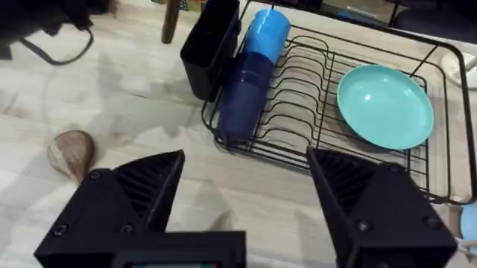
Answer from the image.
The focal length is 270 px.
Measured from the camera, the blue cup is 47.6 cm away.
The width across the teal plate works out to 17.6 cm.
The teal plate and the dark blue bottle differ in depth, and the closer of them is the dark blue bottle.
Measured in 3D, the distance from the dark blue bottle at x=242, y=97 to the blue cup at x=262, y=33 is 13.5 cm.
